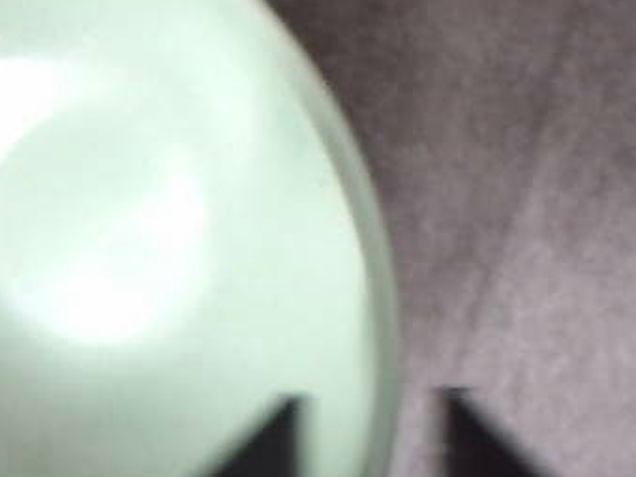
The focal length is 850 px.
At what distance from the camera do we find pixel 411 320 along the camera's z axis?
16.2 cm

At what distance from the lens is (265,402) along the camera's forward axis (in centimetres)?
16.2

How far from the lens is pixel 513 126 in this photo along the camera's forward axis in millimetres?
150

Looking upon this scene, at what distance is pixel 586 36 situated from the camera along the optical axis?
0.143 m

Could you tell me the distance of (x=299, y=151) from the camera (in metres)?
0.148

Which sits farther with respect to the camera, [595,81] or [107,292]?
[107,292]

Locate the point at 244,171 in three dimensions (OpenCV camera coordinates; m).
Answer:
(-0.013, -0.012, 0.157)

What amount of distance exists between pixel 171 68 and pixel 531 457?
0.327 feet

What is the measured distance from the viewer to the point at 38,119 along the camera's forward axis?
0.165 meters

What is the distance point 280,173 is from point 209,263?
25mm

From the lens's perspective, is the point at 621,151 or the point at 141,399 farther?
the point at 141,399

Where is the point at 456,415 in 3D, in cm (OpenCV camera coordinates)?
(1.9, 2.4, 11.5)

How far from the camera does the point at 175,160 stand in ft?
0.530

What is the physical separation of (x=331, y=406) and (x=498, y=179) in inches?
1.99

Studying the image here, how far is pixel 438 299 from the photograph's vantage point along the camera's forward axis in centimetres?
16.0

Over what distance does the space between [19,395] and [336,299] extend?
2.91 inches

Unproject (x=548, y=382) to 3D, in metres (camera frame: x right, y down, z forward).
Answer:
(0.044, 0.027, 0.159)

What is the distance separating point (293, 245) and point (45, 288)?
55 mm

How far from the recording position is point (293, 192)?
0.152 metres

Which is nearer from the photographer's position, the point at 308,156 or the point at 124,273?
the point at 308,156
